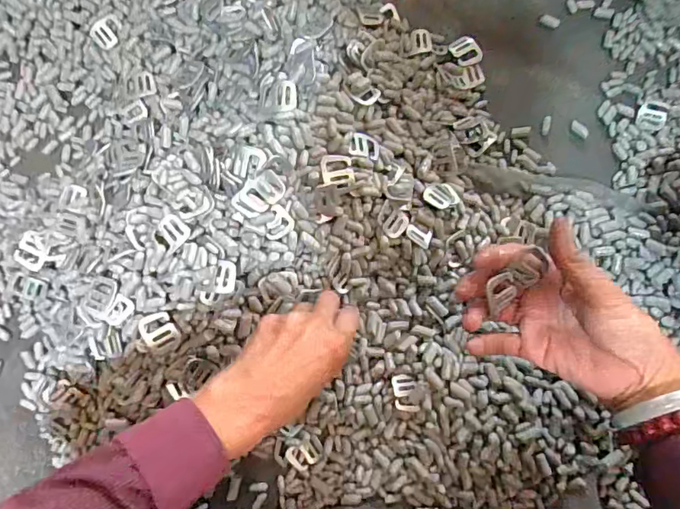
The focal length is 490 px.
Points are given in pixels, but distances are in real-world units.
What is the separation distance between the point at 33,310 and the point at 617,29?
0.648 m

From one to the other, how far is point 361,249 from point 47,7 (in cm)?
41.5

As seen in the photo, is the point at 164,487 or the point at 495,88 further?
the point at 495,88

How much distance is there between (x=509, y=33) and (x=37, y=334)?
56.1 centimetres

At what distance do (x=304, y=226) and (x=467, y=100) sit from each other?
0.728 feet

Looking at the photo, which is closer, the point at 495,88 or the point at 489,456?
the point at 489,456

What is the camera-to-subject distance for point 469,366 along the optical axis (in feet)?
1.425

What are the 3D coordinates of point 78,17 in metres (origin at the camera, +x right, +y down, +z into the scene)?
(-0.272, -0.246, 0.514)

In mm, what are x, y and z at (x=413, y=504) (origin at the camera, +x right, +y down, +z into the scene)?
(68, 230, 456)

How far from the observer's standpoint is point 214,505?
0.460 m

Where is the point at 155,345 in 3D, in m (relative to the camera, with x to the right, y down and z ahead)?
(-0.150, 0.074, 0.404)

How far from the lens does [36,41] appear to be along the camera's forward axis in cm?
52.2

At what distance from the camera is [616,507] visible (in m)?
0.449

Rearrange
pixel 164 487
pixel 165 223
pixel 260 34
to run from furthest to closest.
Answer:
pixel 260 34 → pixel 165 223 → pixel 164 487

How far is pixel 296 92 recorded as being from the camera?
417 millimetres

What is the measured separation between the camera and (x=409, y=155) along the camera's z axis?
1.511 feet

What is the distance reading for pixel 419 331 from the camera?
0.446 metres

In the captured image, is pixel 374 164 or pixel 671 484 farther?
pixel 374 164

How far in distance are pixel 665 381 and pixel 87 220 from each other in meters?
0.470

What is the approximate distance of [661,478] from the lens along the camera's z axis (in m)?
0.296

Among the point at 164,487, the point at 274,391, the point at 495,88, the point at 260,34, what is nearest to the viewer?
the point at 164,487

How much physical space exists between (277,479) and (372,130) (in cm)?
33.3

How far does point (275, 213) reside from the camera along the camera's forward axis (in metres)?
0.399
